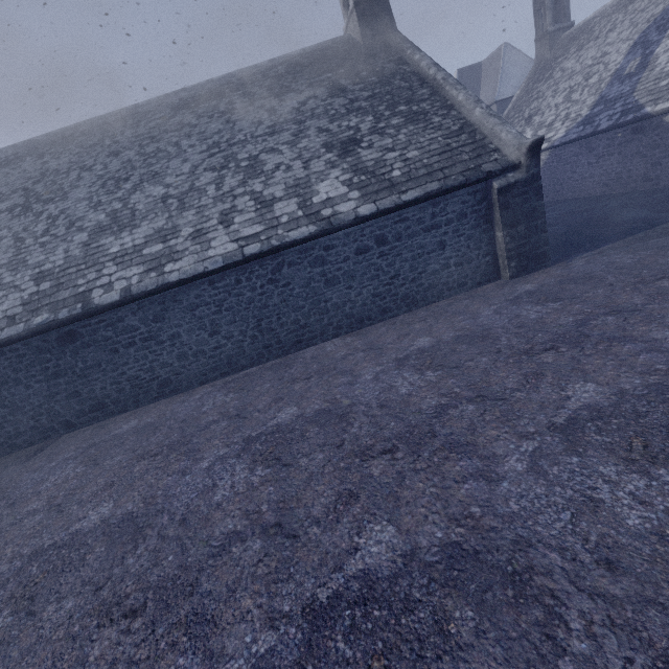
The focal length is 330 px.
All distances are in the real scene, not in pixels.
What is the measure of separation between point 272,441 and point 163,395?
5.13 metres

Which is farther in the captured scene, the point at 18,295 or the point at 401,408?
the point at 18,295

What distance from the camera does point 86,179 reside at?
1078 cm

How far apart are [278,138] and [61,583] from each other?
36.6 feet

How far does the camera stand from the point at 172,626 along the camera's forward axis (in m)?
3.26

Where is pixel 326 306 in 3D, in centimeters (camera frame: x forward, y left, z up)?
(913, 21, 76)

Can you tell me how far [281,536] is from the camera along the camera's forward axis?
383 centimetres

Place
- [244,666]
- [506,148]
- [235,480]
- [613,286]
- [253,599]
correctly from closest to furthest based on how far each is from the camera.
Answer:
[244,666] < [253,599] < [235,480] < [613,286] < [506,148]

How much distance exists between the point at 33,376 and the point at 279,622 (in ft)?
30.6

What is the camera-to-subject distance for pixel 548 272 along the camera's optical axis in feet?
29.2

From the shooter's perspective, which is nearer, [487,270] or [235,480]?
[235,480]

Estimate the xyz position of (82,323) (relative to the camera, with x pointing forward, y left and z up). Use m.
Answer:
(8.42, 6.36, 0.28)

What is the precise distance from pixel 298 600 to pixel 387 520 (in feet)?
3.71

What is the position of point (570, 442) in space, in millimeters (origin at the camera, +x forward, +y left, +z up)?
(3766, -2654, -1218)

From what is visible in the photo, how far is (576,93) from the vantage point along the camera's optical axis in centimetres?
1792

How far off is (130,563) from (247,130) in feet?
37.6

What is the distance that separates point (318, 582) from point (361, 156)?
9723 mm

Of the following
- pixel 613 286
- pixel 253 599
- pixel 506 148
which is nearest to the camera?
pixel 253 599

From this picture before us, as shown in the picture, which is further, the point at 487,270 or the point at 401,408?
the point at 487,270

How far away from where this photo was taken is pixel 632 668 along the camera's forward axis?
82.3 inches

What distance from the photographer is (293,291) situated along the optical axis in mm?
8883

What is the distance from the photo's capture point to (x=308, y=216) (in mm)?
8641

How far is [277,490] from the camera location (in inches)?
179
